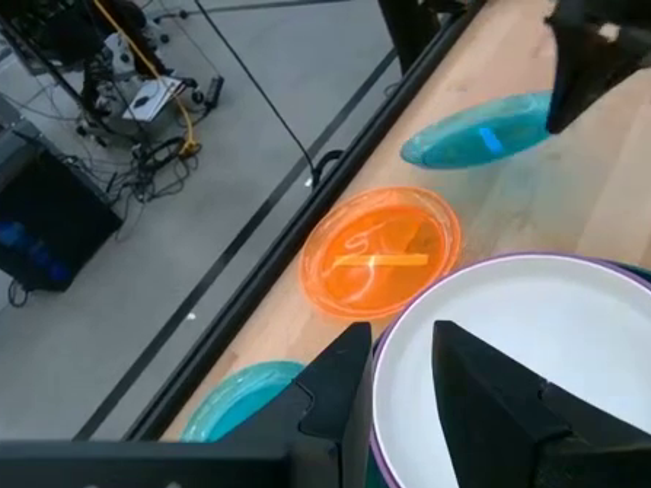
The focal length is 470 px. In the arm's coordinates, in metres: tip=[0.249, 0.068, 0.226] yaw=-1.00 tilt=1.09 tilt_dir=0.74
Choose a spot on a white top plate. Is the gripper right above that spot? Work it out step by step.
White top plate: at (555, 363)
Where the gripper would land: below the picture
Gap right in the picture ~ 0.058 m
Gap up in the picture ~ 0.090 m
Picture right, in the arm's axes = (cos(yaw), sin(yaw)) = (cos(-1.00), sin(-1.00)) = (0.540, -0.841)
Picture up, in the arm's axes = (-sin(yaw), cos(yaw)) = (0.841, 0.540)
Move = gap right * picture right + gap up * picture up = 0.058 * (0.540, -0.841) + 0.090 * (0.841, 0.540) = (0.107, 0.000) m
Target = tip + move = (0.249, 0.068) + (0.107, 0.000) = (0.356, 0.068) m
Distance to move = sqrt(0.107**2 + 0.000**2) = 0.107 m
Lined up (within 0.02 m)? 0.107 >= 0.02, so no
